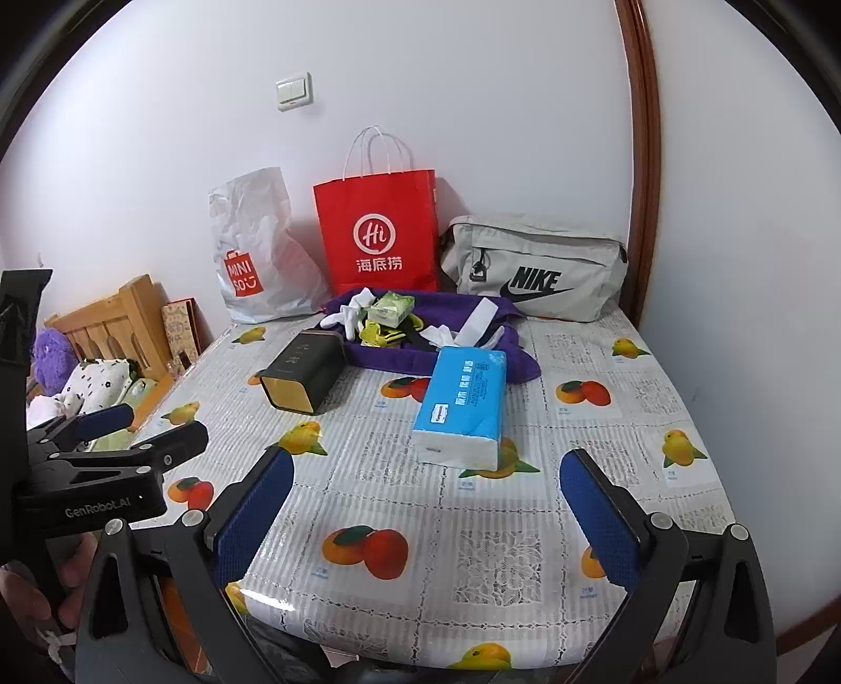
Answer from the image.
Would it be wrong to call the white plastic bag near (x=267, y=274) the larger one compared with the blue tissue pack?

no

Because of the white plastic bag near (x=267, y=274), which side of the frame is the safe lane, left or right?

right

If a slot were just wide enough for the blue tissue pack to pass through, could the white plastic bag near (x=267, y=274) pass through it too?

no

